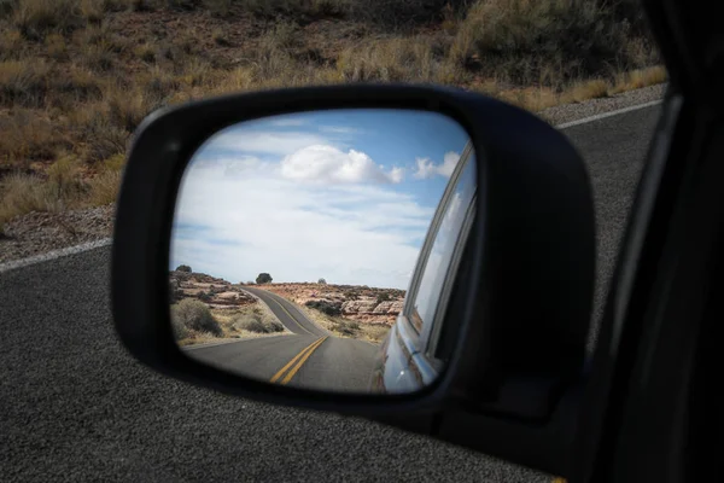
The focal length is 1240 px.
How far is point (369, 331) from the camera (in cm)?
70.1
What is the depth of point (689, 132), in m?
0.58
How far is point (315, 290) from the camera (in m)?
0.71
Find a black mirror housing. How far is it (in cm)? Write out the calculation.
Position in the image: (492, 284)
Opposite edges: (120, 215), (590, 287)
Span in the image = sqrt((590 - 120)^2 + (287 - 215)^2) = 475 px
True span ≈ 24.0 cm
Depth = focal length * true span / span in the image = 1240 * 24.0 / 475 = 62.7 cm
